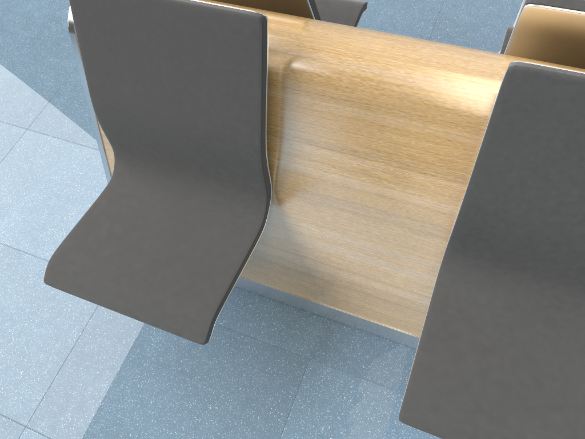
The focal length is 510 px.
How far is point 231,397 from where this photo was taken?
152 centimetres

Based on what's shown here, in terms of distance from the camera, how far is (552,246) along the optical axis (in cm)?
107

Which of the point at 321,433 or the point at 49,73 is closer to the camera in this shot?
the point at 321,433

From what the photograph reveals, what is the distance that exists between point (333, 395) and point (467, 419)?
1.68 feet

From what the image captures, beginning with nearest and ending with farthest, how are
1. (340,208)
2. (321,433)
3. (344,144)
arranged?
(344,144), (340,208), (321,433)

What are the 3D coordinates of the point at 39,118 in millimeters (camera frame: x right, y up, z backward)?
(-1093, 437, -2185)

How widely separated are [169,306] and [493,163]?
81 cm

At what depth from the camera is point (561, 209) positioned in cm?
100

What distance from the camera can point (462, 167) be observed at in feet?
3.65

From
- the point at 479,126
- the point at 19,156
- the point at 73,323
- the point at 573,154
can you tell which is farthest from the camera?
the point at 19,156

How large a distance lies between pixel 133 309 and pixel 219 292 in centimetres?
22

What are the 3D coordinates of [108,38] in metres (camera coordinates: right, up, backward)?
(-0.43, 0.42, -1.19)

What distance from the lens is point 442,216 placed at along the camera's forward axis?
3.98 feet

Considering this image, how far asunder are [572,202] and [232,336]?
3.45 feet

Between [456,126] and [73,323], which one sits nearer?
[456,126]

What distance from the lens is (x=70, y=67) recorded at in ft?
7.64

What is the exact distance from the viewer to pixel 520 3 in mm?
2254

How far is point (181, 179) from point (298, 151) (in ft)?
1.22

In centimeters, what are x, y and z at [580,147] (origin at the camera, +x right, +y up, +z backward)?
(52, 13, -92)

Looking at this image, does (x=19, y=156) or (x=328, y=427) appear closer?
(x=328, y=427)

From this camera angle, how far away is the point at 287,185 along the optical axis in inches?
52.8

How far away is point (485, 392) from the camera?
108cm

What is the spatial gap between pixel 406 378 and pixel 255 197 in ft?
2.30
